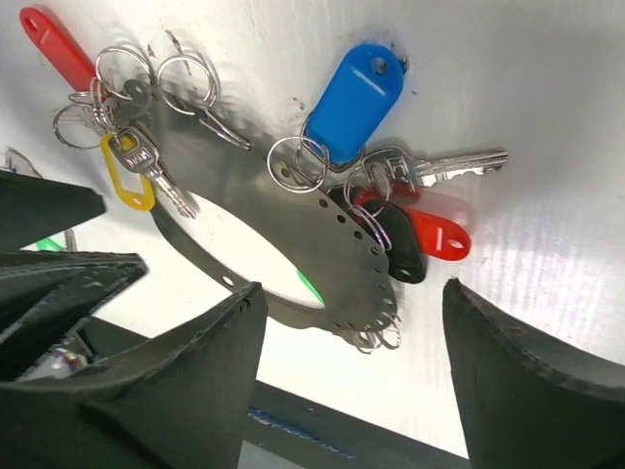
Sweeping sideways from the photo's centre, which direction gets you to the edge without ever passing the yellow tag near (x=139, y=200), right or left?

Right

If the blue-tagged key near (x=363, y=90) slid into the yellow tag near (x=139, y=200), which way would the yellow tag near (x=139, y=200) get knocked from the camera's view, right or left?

Left

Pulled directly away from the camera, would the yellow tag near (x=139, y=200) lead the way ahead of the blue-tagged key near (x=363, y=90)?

Yes

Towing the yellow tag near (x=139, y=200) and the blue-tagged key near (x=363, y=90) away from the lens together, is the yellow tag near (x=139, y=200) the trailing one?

No

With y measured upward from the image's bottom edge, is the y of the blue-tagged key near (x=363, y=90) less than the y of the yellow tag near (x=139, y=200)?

No

